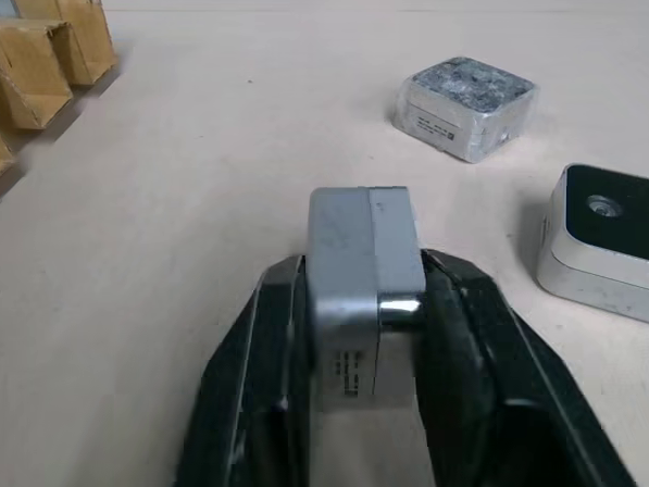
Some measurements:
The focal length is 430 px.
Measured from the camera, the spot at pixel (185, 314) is 0.118 m away.
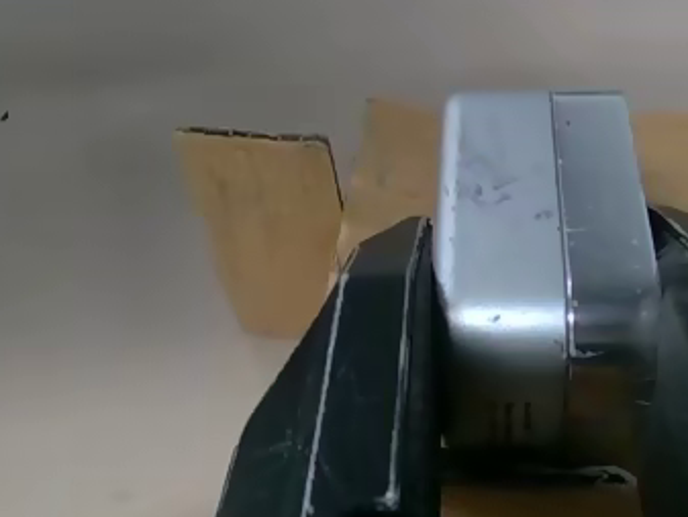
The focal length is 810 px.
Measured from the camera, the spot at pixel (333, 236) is 0.119 m away.
